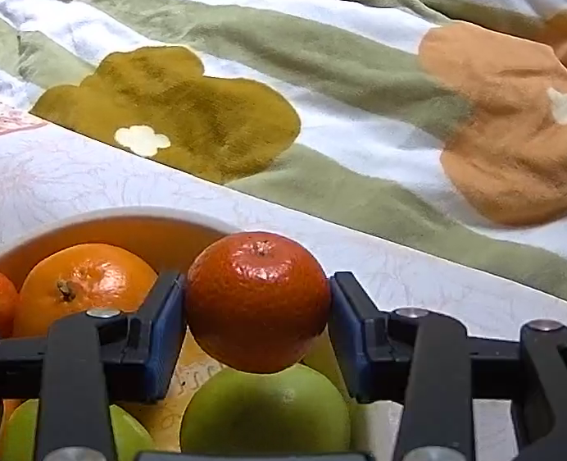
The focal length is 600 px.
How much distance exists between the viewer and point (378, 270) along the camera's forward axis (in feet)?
0.91

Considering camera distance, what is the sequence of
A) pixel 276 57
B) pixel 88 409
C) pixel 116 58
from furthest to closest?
pixel 116 58 → pixel 276 57 → pixel 88 409

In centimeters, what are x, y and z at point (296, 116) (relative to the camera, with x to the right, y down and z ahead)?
(1.2, -10.1, 53.5)

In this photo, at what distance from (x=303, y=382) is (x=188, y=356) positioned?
0.07 meters

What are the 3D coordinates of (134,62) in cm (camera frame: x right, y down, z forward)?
(-15.8, -17.6, 61.8)

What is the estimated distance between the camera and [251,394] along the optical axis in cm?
18.2

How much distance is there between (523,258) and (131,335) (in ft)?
1.28

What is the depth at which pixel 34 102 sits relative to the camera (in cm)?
61.2

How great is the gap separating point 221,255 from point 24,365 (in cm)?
5.7

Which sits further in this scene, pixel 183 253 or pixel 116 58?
pixel 116 58

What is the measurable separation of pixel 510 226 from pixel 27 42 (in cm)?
58.6

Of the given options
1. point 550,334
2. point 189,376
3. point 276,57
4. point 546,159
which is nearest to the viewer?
point 550,334

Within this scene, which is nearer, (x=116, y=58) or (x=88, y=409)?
(x=88, y=409)

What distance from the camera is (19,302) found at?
0.712 ft

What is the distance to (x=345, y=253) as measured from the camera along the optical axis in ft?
0.94

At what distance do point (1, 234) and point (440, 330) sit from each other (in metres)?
0.26

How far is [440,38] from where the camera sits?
0.54 m

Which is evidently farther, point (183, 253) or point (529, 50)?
point (529, 50)

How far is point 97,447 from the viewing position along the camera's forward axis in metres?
0.06

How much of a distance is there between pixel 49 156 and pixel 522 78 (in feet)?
1.31

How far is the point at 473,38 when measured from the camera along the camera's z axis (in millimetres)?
535

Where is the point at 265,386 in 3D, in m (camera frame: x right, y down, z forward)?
(-0.005, 0.048, 0.182)

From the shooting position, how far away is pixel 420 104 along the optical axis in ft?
1.66
